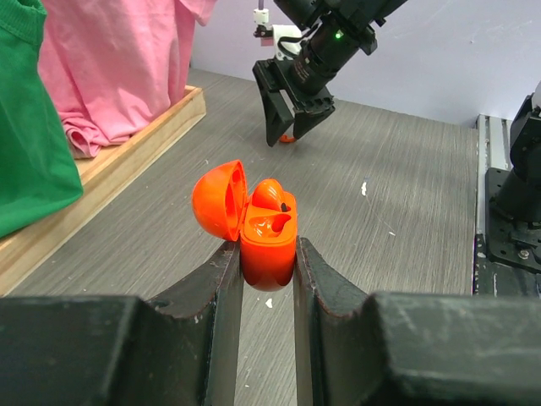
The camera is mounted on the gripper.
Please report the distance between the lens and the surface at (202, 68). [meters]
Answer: 0.878 m
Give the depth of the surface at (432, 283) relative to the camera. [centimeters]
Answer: 36.3 cm
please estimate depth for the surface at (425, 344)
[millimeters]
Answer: 32 mm
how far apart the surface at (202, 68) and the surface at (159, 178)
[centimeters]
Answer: 50.0 cm
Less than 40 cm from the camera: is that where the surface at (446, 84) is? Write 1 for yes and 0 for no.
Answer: 0
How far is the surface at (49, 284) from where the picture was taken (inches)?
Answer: 13.9 in
